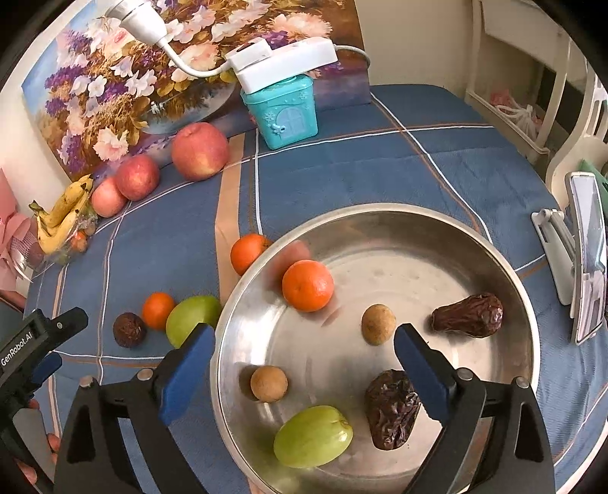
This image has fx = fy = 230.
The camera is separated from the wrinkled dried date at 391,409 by 10.5 centimeters.
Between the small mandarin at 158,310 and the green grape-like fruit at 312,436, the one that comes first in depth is the green grape-like fruit.
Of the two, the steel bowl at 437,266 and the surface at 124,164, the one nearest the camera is the steel bowl at 437,266.
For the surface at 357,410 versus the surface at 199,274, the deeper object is the surface at 199,274.
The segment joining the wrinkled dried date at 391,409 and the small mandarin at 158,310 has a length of 19.2 centimeters.
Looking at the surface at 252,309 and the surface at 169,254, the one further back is the surface at 169,254.
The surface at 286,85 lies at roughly 20.4 centimeters from the camera.
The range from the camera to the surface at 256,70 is 18.2 centimeters.
